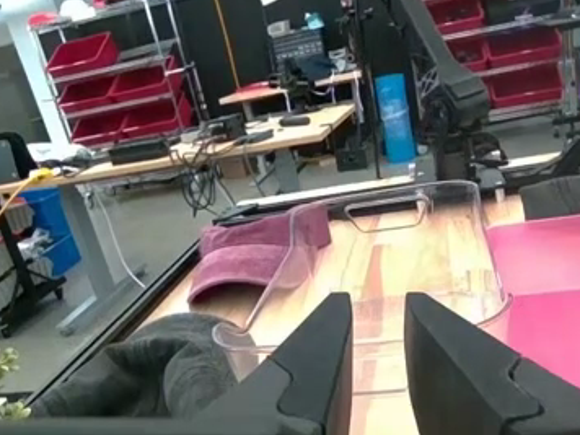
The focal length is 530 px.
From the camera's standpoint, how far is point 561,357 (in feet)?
1.226

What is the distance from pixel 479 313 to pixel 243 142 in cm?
184.7

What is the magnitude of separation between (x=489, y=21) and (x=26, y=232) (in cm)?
321.5

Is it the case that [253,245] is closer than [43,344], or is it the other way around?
[253,245]

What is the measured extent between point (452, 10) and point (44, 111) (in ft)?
11.676

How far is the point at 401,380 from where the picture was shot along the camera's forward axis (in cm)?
39.4

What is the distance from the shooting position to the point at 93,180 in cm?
230.7

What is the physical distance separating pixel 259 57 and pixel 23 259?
231.8 centimetres

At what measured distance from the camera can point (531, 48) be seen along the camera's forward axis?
340.4 centimetres

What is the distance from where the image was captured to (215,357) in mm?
399

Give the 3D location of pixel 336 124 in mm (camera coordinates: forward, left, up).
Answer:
(2236, -200, 392)

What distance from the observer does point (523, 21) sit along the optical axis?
3.314 meters

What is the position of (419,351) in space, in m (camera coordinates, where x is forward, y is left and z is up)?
(0.089, -0.022, -0.023)

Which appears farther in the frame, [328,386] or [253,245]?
[253,245]

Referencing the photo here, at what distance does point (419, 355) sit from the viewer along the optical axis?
0.089 meters

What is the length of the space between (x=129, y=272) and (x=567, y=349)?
114.73 inches

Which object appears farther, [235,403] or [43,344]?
[43,344]

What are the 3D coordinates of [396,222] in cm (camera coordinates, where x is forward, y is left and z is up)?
(69.7, -14.3, -0.7)

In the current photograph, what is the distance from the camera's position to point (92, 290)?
316.6 cm

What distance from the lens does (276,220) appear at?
70.3cm

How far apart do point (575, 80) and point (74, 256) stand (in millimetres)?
3414

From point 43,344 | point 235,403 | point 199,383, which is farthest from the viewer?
point 43,344

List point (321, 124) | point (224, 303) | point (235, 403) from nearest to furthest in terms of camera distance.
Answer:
point (235, 403) < point (224, 303) < point (321, 124)
